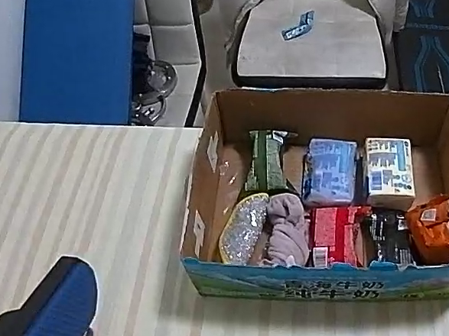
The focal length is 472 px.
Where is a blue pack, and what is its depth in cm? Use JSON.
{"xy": [331, 171], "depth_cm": 58.4}
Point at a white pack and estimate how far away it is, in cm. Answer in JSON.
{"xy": [388, 171], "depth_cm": 56.6}
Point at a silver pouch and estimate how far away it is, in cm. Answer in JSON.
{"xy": [244, 233], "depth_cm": 52.5}
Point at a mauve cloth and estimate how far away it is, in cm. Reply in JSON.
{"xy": [285, 229], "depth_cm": 52.6}
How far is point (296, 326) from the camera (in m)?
0.49
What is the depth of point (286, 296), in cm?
49.8
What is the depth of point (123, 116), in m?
1.02
